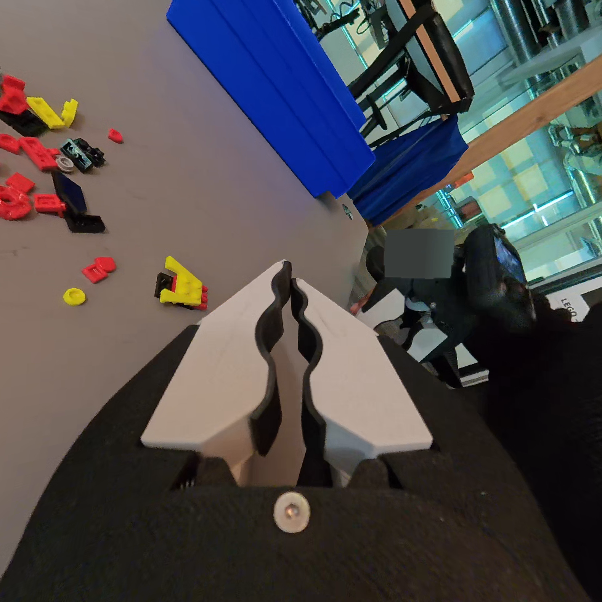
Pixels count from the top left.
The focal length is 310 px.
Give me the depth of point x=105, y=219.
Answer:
170 mm
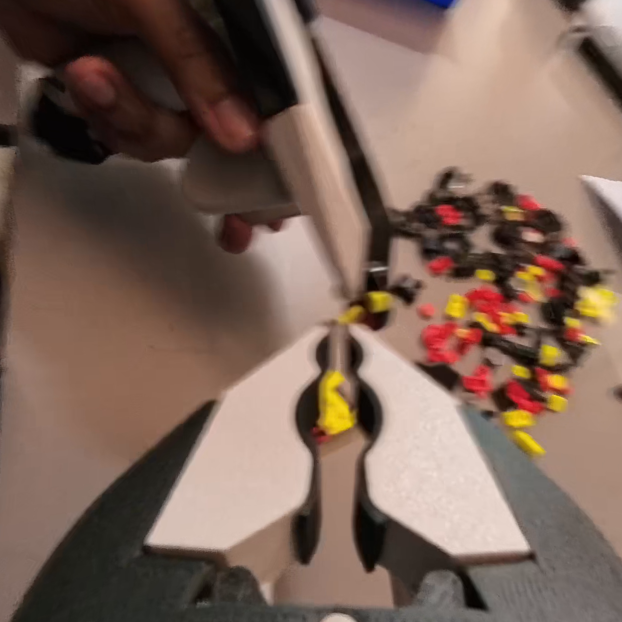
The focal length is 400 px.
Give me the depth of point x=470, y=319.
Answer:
253 mm
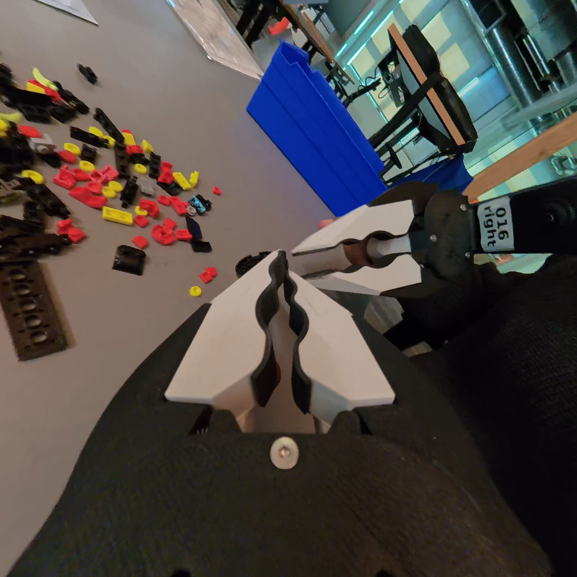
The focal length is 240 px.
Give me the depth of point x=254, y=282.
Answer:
108 mm
